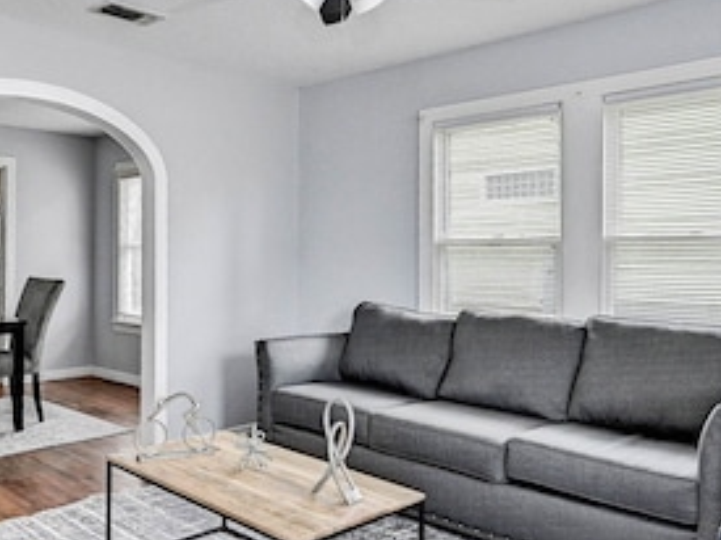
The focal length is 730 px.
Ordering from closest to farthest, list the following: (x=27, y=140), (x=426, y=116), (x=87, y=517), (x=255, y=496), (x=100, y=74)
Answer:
(x=255, y=496) → (x=87, y=517) → (x=100, y=74) → (x=426, y=116) → (x=27, y=140)

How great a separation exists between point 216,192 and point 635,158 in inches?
97.7

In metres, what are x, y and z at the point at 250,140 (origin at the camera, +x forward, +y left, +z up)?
(5.14, 0.82, 0.93)

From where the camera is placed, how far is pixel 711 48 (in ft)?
12.9

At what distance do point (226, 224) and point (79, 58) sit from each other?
59.0 inches

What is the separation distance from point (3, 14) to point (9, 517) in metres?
2.61

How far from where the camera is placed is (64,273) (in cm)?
695

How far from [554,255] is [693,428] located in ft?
4.40

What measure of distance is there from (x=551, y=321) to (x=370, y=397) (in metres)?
1.02

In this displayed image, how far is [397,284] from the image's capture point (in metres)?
5.02

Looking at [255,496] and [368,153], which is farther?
[368,153]

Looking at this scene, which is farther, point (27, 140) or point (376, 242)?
point (27, 140)

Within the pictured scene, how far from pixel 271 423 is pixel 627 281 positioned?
6.81 ft

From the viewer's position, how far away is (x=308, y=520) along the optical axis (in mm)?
2335

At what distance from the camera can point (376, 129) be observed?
5132 mm

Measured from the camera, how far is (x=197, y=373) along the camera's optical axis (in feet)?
15.6

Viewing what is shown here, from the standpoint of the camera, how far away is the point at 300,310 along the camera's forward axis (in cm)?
555

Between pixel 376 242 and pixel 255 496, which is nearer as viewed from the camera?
pixel 255 496

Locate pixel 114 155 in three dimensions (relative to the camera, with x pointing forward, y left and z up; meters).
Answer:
(6.98, 2.52, 1.16)

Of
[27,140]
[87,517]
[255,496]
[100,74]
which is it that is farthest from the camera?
[27,140]

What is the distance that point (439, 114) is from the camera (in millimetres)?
4821

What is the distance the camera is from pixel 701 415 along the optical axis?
3405 mm

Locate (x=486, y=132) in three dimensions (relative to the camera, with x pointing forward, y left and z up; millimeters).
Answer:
(4708, -706, 844)
